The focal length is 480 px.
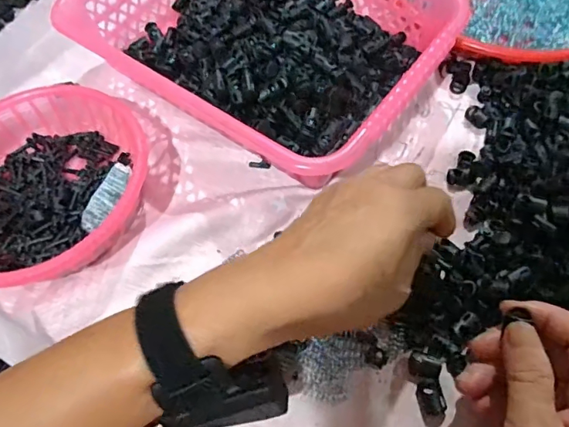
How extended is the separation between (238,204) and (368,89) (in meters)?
0.139

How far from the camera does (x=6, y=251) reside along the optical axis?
374mm

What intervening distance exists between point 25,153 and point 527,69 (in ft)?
1.435

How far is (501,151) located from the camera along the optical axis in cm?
37.3

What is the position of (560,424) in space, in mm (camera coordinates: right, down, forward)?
(134, 102, 241)

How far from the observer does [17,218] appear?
0.380 m

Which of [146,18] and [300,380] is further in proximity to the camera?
[146,18]

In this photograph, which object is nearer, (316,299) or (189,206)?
(316,299)

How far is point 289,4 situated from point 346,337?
0.292 m

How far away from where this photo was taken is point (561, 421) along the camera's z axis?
0.244m

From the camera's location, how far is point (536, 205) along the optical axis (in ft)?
1.093

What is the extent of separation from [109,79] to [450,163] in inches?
12.97

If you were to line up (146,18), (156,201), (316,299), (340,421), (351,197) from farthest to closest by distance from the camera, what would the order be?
(146,18) > (156,201) > (340,421) > (351,197) > (316,299)

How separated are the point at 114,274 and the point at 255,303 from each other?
0.539 ft

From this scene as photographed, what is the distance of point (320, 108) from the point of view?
35.5cm

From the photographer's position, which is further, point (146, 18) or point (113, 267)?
point (146, 18)

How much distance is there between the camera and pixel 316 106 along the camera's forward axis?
355 mm

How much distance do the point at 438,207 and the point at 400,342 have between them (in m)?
0.105

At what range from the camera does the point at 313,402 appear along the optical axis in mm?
314

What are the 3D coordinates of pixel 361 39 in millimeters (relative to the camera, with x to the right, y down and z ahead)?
(67, -151, 410)

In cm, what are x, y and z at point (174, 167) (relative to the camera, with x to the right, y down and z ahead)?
(-9.4, -4.0, 41.0)

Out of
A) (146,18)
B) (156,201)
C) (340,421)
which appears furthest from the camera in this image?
(146,18)

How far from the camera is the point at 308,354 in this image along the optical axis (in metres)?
0.327
